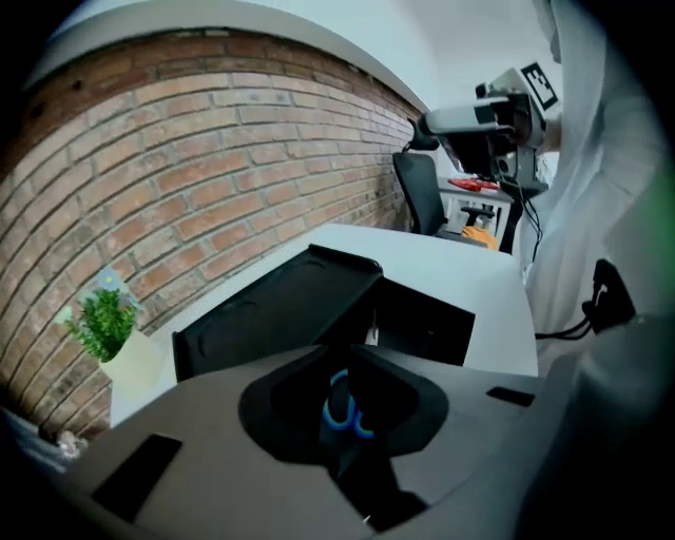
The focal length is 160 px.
Which one's nearer, the surface at x=291, y=252 or the container at x=276, y=312?
Answer:
the container at x=276, y=312
Which one's nearer, the surface at x=399, y=259 or the surface at x=447, y=211?
Answer:
the surface at x=399, y=259
Which one's nearer, the surface at x=399, y=156 or the surface at x=211, y=284?
Answer:
the surface at x=211, y=284
Which one's nearer, the surface at x=255, y=194 or the surface at x=393, y=229?
Answer:
the surface at x=255, y=194
Find the real distance, not the image one, between the container at x=276, y=312 and the surface at x=255, y=194.
Answer:
392 mm
